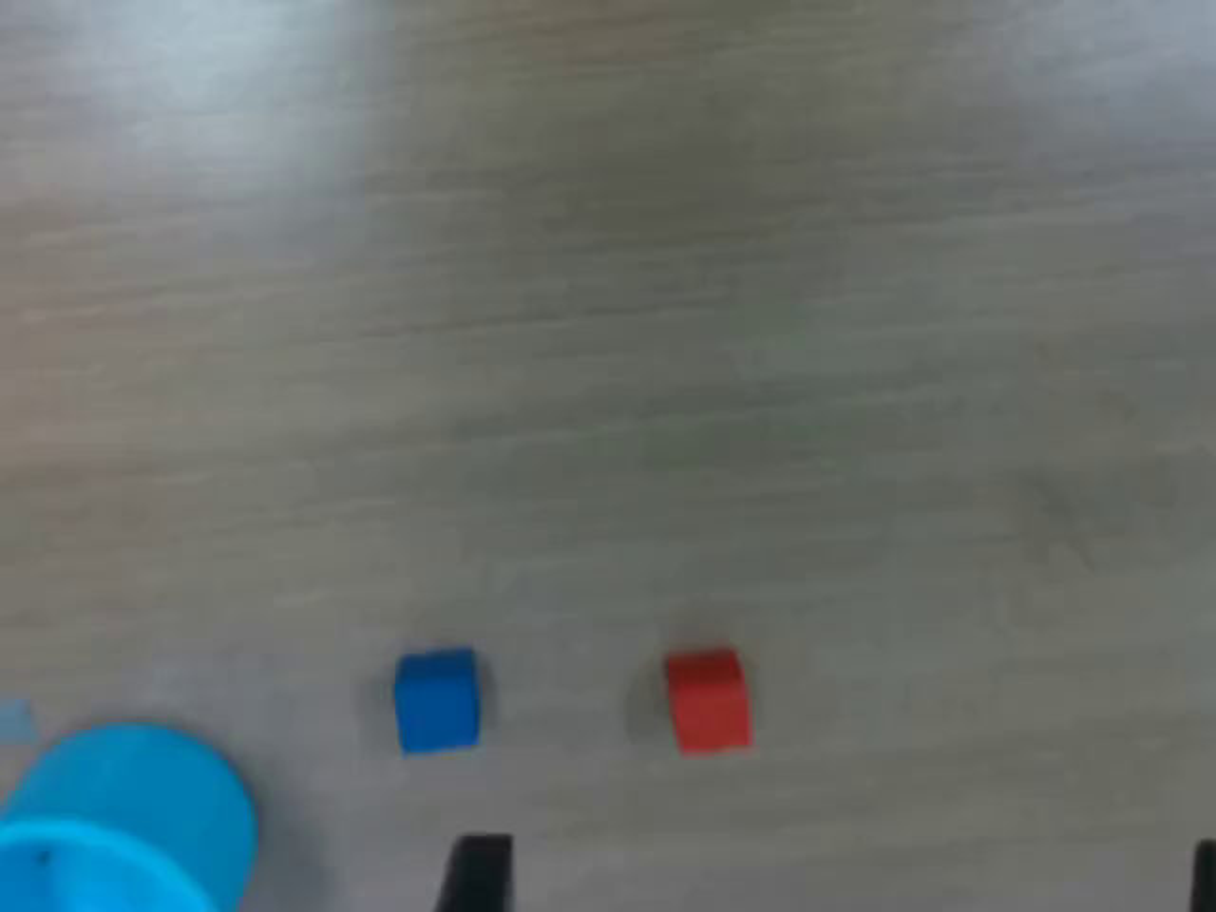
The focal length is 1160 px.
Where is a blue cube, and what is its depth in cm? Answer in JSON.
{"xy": [437, 698], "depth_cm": 38.8}
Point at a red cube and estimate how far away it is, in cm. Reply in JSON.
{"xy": [707, 688], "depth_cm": 39.3}
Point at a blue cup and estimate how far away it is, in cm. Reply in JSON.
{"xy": [133, 817], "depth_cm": 35.4}
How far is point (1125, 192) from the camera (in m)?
0.382
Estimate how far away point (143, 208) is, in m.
0.364
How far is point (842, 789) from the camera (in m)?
0.437
